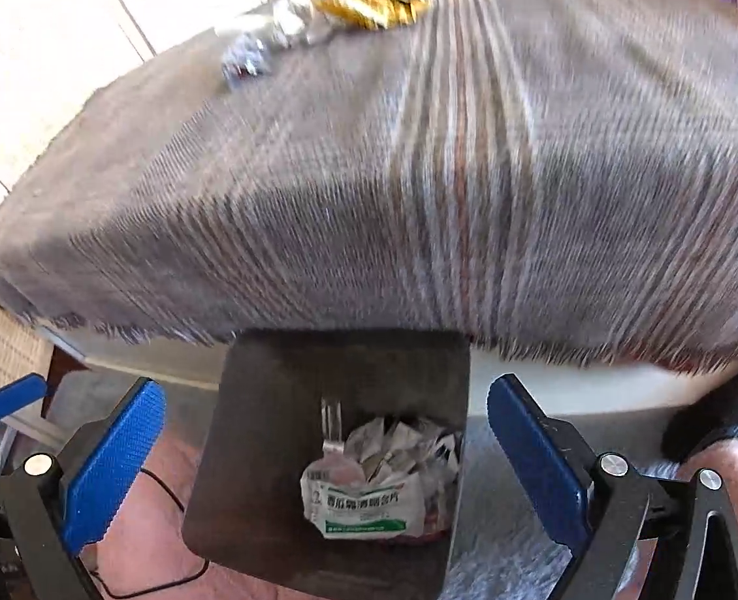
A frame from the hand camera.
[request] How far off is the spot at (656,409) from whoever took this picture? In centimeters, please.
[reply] I'd estimate 36.5 centimeters.
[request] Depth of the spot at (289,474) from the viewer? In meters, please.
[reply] Around 0.373 meters.
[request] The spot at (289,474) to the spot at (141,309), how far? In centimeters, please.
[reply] It comes to 21.6 centimeters.
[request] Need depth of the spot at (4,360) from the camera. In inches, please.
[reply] The depth is 21.5 inches.
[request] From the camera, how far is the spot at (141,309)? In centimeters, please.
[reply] Its depth is about 28.9 centimeters.
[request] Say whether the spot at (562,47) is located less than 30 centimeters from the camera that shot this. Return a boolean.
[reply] true
